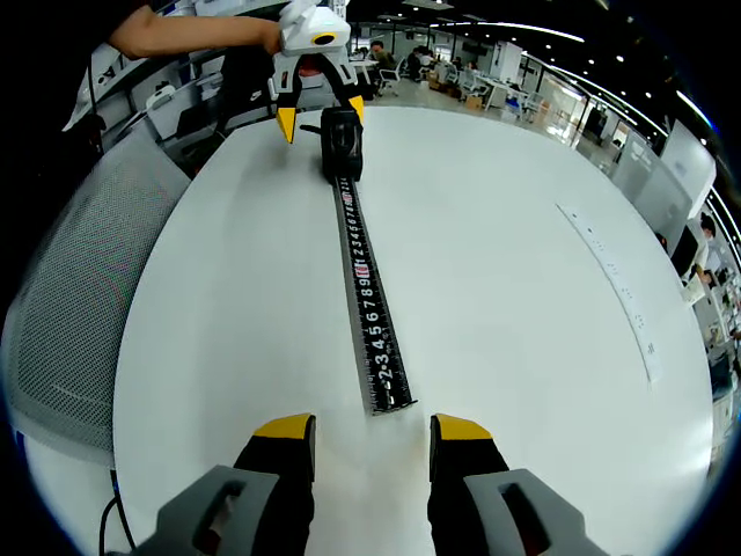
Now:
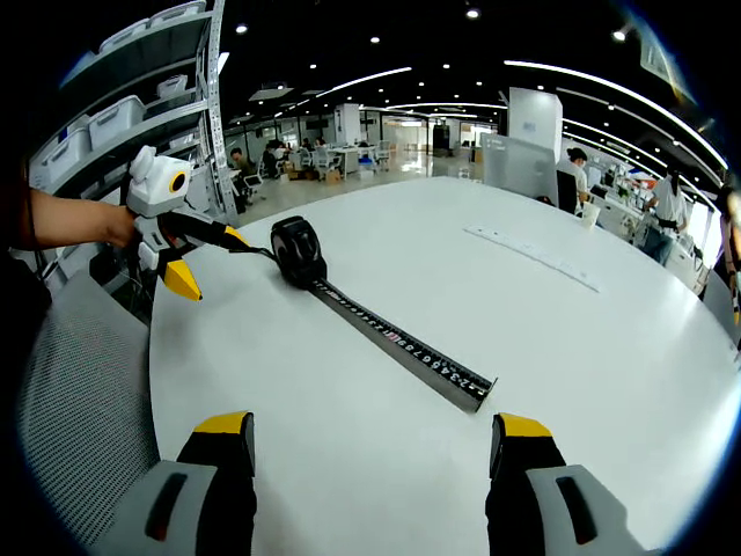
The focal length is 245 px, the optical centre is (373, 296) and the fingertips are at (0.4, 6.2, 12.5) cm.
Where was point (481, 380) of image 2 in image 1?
[404, 387]
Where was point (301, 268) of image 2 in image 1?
[332, 160]
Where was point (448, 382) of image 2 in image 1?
[366, 362]
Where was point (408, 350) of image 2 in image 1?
[361, 294]
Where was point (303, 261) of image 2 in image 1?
[335, 153]
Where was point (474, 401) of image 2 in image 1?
[374, 403]
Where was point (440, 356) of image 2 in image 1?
[389, 323]
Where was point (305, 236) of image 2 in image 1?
[340, 128]
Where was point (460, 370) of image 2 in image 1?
[394, 355]
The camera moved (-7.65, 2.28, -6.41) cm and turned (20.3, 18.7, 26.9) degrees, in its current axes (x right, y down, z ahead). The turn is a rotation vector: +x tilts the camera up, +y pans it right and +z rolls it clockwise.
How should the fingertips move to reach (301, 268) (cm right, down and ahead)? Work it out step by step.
Same point in image 1: (332, 160)
Lens distortion: too large to triangulate
Depth ≈ 30.1 cm
Right of the camera ≈ -9.1 cm
Down from the camera ≈ -3.7 cm
Offset = (right, down, depth) − fingertips = (-9.1, -3.7, 30.1) − (0.4, 6.2, 12.5) = (-9.5, -9.9, 17.6) cm
If I closed now, would that point be between the fingertips? no
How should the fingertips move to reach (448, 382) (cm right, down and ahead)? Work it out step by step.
Same point in image 1: (366, 362)
Lens distortion: small
With the camera's turn undone = (366, 362) rotated by (-20.3, -18.7, -26.9) degrees = (338, 489)
Parallax in x = 338 − 448 = -110 px
Pixels from centre = 338 − 373 = -35 px
Depth = (focal length × move right − pixels from centre × move ahead) ÷ parallax = (245 × (-7.65) − (-35) × (-6.41)) ÷ (-110) = (-1874.25 − 224.35) ÷ (-110) = -2098.6 ÷ (-110) = 19.1 cm
Right of the camera ≈ 6.3 cm
Down from the camera ≈ 7.2 cm
Offset = (right, down, depth) − fingertips = (6.3, 7.2, 19.1) − (0.4, 6.2, 12.5) = (5.9, 1.0, 6.6) cm
If I closed now, would that point be between the fingertips? no
